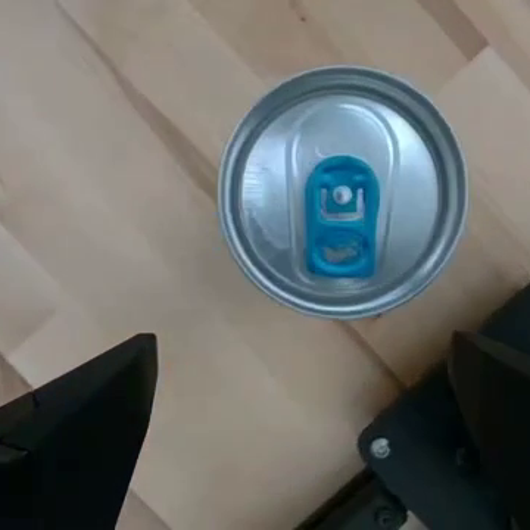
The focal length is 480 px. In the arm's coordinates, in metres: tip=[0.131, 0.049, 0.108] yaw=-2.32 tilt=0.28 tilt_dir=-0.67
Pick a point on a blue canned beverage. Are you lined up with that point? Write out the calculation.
Blue canned beverage: pixel (342, 192)
Going straight down, the gripper lands at: (291, 285)
Error right in the image ≈ 0.006 m
Error up in the image ≈ 0.036 m
Image right, in the arm's axes = (cos(yaw), sin(yaw)) = (cos(-2.32), sin(-2.32)) = (-0.681, -0.732)
Image up, in the arm's axes = (-sin(yaw), cos(yaw)) = (0.732, -0.681)
Move = error right × image right + error up × image up = 0.006 × (-0.681, -0.732) + 0.036 × (0.732, -0.681) = (0.022, -0.029) m
Target = tip + move = (0.131, 0.049) + (0.022, -0.029) = (0.153, 0.020) m
Distance to move = √(0.022² + (-0.029)²) = 0.036 m
Lined up (within 0.02 m)? 0.036 ≥ 0.02, so no
